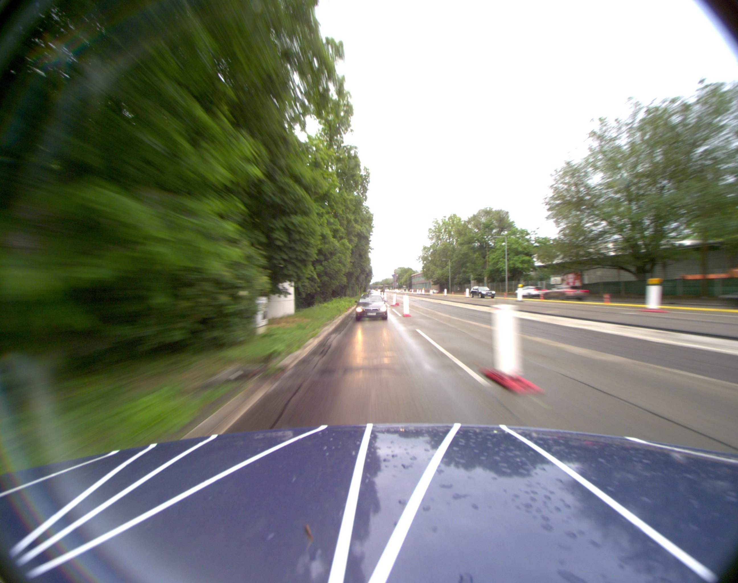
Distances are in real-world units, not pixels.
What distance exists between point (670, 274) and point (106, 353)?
170 ft

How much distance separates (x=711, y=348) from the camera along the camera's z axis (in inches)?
262

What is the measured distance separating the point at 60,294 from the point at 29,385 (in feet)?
11.8

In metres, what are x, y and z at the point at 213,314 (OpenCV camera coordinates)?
(-3.74, 0.48, 6.15)

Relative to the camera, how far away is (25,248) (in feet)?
16.8

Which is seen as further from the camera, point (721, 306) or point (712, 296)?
point (712, 296)

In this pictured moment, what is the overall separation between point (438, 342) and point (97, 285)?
839cm

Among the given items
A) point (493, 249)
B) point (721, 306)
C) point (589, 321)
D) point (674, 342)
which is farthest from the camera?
point (493, 249)

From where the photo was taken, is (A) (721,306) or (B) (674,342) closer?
(B) (674,342)

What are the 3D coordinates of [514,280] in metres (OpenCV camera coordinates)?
(28.44, -2.69, 51.20)

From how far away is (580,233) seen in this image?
2516 cm

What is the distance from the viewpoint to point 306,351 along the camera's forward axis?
23.0 feet

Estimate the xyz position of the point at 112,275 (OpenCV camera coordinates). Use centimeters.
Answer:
(-396, -30, 398)

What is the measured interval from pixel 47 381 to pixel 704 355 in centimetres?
1464

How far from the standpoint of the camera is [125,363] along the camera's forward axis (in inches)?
242

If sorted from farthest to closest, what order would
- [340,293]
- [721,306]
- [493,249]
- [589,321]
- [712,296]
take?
[493,249] → [340,293] → [712,296] → [721,306] → [589,321]

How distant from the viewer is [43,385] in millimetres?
5209

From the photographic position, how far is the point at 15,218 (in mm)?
4805

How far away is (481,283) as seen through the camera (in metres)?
70.1

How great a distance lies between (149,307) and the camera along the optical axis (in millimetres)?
5610

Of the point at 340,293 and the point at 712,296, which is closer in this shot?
the point at 712,296

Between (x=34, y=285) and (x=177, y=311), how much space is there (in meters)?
1.93

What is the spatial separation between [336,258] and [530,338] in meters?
19.7
